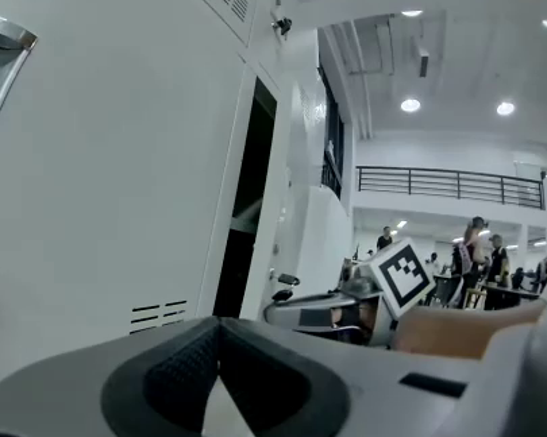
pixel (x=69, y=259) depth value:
0.077 m
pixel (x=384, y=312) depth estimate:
0.206 m
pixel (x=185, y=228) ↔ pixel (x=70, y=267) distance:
0.094 m
